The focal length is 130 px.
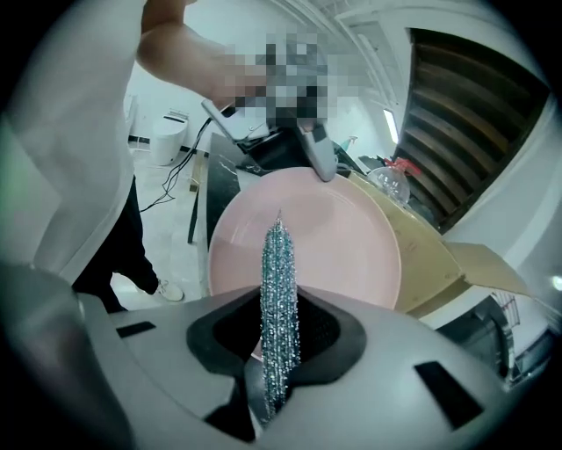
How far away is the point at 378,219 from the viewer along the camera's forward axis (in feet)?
0.60

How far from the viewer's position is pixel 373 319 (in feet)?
0.16

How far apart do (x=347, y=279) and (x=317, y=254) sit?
0.06 meters

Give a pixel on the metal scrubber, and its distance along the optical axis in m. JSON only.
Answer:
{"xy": [280, 290], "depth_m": 0.083}

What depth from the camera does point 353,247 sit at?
0.18 metres

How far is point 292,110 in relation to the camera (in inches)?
4.67

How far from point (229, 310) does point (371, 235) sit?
0.21 metres

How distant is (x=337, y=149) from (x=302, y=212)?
2.476 ft

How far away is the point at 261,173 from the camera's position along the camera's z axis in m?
0.50

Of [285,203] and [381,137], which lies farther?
[381,137]

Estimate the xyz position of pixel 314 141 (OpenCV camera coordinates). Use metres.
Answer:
(0.039, -0.094, 0.138)

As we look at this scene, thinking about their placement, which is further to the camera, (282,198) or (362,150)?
(362,150)

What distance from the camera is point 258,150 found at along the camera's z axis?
0.17 metres

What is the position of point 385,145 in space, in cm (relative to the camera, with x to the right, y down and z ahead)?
(283.2, -209.5, 279.1)

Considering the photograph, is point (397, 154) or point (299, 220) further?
point (397, 154)

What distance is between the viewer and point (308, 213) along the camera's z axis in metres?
0.19

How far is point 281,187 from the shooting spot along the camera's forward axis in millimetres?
175

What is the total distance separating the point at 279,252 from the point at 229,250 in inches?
2.98
